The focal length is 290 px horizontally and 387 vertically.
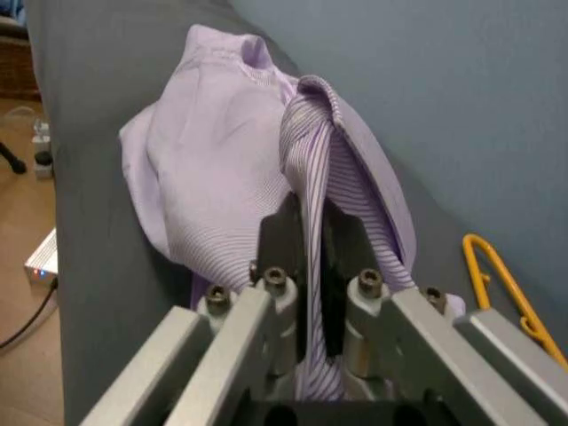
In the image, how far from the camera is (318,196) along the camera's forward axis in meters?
0.116

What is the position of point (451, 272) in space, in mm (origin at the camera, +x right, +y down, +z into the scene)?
(213, 54, 359)

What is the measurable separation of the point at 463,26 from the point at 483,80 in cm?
8.3

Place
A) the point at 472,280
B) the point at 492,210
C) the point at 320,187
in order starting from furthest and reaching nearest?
the point at 492,210
the point at 472,280
the point at 320,187

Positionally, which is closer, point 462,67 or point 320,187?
point 320,187

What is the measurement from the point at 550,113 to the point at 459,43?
0.168 meters

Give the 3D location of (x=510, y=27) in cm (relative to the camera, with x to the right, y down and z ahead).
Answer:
(36.9, -22.5, 45.9)

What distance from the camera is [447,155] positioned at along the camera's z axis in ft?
1.780

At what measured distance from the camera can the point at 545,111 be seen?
434 millimetres

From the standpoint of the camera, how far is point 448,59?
531mm

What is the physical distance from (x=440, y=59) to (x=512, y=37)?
4.27 inches

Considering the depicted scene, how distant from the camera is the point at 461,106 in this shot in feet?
1.704

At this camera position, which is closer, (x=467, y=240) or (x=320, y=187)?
(x=320, y=187)

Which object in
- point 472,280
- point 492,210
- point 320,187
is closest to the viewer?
point 320,187

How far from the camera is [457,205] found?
533 mm

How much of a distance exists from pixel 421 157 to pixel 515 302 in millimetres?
283

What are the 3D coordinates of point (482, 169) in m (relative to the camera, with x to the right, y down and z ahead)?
(0.352, -0.060, 0.502)

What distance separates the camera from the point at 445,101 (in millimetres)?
538

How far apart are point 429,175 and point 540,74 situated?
7.67 inches

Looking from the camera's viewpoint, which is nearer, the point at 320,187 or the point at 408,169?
the point at 320,187

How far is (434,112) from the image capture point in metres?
0.556

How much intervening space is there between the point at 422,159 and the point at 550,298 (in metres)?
0.262

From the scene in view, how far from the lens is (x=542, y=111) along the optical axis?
436mm
